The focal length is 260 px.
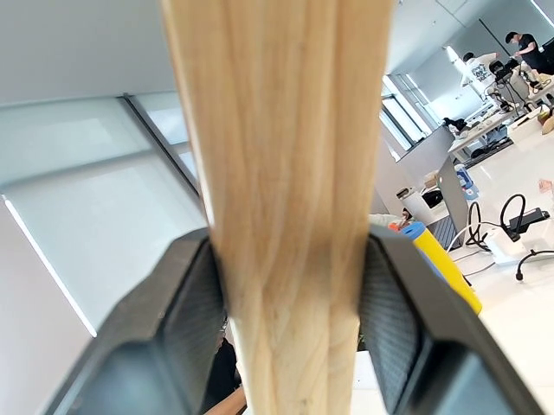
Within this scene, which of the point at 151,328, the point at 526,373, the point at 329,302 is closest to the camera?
the point at 151,328

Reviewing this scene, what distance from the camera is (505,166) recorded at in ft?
4.076

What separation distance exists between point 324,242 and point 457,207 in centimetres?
98.2

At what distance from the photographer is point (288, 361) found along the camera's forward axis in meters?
0.090

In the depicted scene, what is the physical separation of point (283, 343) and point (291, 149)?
0.205 feet

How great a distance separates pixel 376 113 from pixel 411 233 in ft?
1.795

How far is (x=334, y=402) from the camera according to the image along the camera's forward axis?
9.8 centimetres

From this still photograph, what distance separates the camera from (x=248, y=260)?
7.5cm

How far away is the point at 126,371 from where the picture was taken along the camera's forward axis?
0.056m

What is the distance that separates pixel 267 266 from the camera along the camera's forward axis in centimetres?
7.5

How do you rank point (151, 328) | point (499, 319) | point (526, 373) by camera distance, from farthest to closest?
point (499, 319) > point (526, 373) > point (151, 328)

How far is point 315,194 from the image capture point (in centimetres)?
7.0

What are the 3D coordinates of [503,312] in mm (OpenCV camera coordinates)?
(413, 174, 489)

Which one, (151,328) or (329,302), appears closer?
(151,328)

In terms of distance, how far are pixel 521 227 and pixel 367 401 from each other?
0.559 m

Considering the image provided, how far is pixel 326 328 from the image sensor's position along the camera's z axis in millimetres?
85

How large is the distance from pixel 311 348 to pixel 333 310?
0.017 metres

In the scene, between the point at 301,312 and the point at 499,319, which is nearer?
the point at 301,312

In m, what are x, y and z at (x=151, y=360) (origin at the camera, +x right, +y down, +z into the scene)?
(-0.028, 0.031, 0.057)

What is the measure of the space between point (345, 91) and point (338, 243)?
0.128 feet

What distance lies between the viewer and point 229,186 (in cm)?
7.0

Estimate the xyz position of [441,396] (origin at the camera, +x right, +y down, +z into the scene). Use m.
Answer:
(0.034, 0.038, 0.056)

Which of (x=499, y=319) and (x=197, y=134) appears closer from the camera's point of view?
(x=197, y=134)
